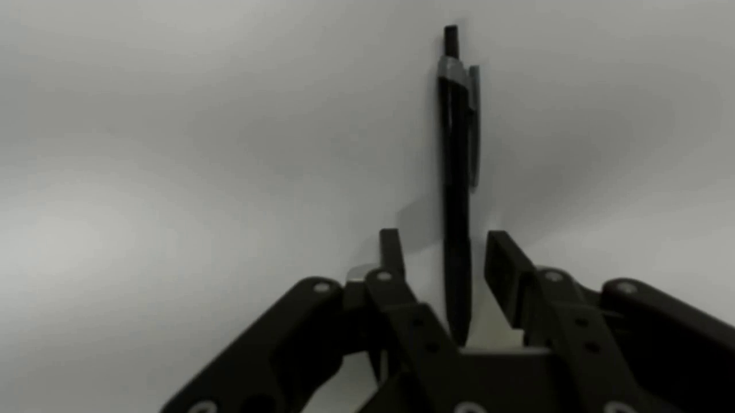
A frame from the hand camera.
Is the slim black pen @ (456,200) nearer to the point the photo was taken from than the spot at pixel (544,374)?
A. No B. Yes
A
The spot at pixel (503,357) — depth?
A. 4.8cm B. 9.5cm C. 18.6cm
B
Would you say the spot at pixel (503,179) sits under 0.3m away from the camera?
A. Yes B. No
A
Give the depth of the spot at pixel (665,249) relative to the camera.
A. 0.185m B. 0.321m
A
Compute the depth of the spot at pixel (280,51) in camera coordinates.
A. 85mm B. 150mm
B
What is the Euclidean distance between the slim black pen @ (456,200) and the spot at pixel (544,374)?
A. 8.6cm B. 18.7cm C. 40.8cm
A
